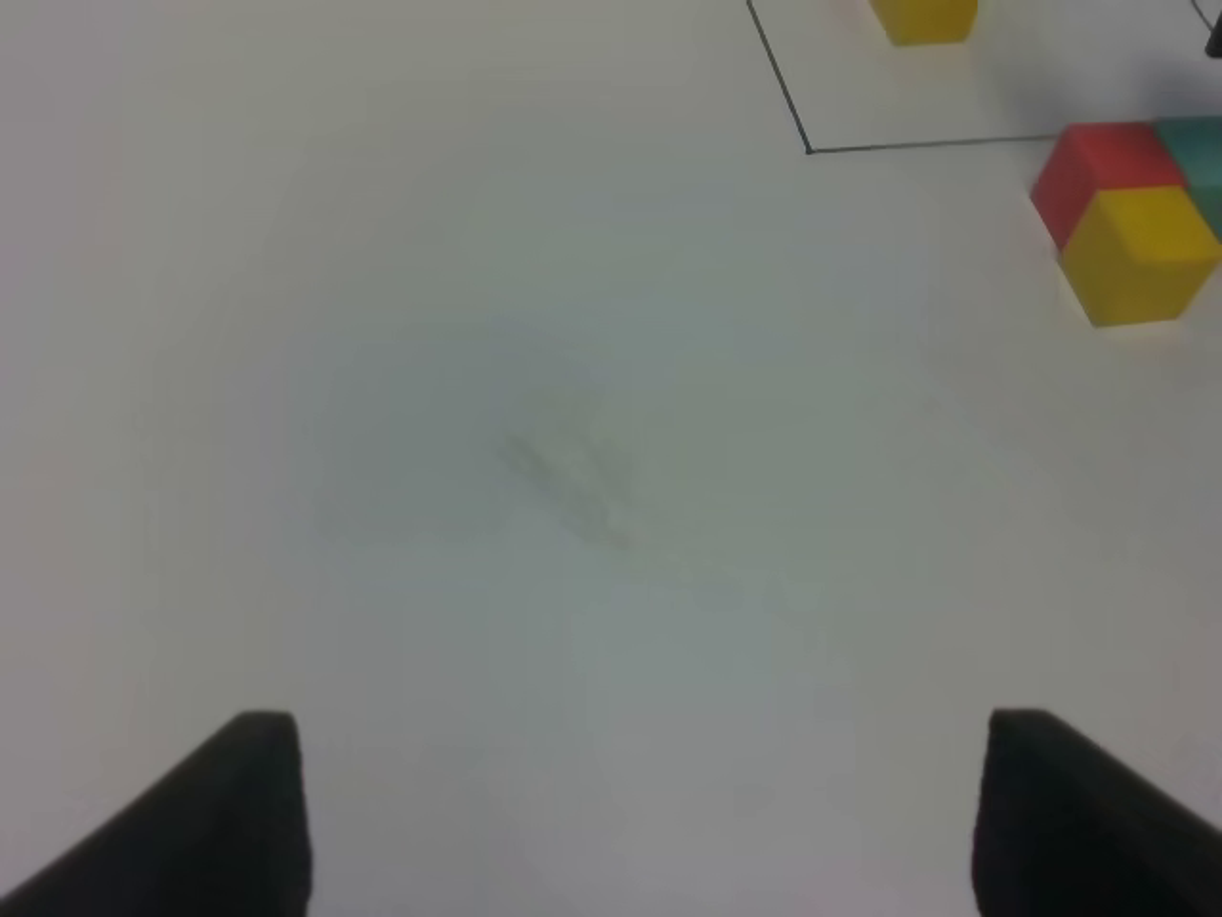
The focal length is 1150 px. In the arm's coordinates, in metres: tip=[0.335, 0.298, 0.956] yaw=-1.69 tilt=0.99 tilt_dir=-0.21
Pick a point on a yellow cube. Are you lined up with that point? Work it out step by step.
Yellow cube: pixel (1138, 256)
Going straight down, the gripper lands: below the image
Offset right in the image ≈ 0.208 m
Offset up in the image ≈ 0.249 m
Image right, in the arm's axes = (cos(yaw), sin(yaw)) = (cos(-1.69), sin(-1.69)) = (-0.119, -0.993)
Image up, in the arm's axes = (-sin(yaw), cos(yaw)) = (0.993, -0.119)
Move = offset right × image right + offset up × image up = 0.208 × (-0.119, -0.993) + 0.249 × (0.993, -0.119) = (0.223, -0.236) m
Goal = tip + move = (0.335, 0.298) + (0.223, -0.236) = (0.558, 0.062) m
Length of the move = √(0.223² + (-0.236)²) = 0.325 m
Lined up (within 0.02 m)? 0.325 ≥ 0.02, so no
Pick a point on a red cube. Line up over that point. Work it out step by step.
Red cube: pixel (1096, 157)
Going straight down, the gripper lands: below the image
Offset right in the image ≈ 0.201 m
Offset up in the image ≈ 0.296 m
Image right, in the arm's axes = (cos(yaw), sin(yaw)) = (cos(-1.69), sin(-1.69)) = (-0.119, -0.993)
Image up, in the arm's axes = (-sin(yaw), cos(yaw)) = (0.993, -0.119)
Move = offset right × image right + offset up × image up = 0.201 × (-0.119, -0.993) + 0.296 × (0.993, -0.119) = (0.270, -0.235) m
Goal = tip + move = (0.335, 0.298) + (0.270, -0.235) = (0.605, 0.063) m
Length of the move = √(0.270² + (-0.235)²) = 0.358 m
Lined up before the move (within 0.02 m)? 0.358 ≥ 0.02, so no
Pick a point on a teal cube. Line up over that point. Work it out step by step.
Teal cube: pixel (1190, 138)
Going straight down, the gripper lands: below the image
Offset right in the image ≈ 0.239 m
Offset up in the image ≈ 0.307 m
Image right, in the arm's axes = (cos(yaw), sin(yaw)) = (cos(-1.69), sin(-1.69)) = (-0.119, -0.993)
Image up, in the arm's axes = (-sin(yaw), cos(yaw)) = (0.993, -0.119)
Move = offset right × image right + offset up × image up = 0.239 × (-0.119, -0.993) + 0.307 × (0.993, -0.119) = (0.276, -0.274) m
Goal = tip + move = (0.335, 0.298) + (0.276, -0.274) = (0.611, 0.024) m
Length of the move = √(0.276² + (-0.274)²) = 0.389 m
Lined up before the move (within 0.02 m)? 0.389 ≥ 0.02, so no
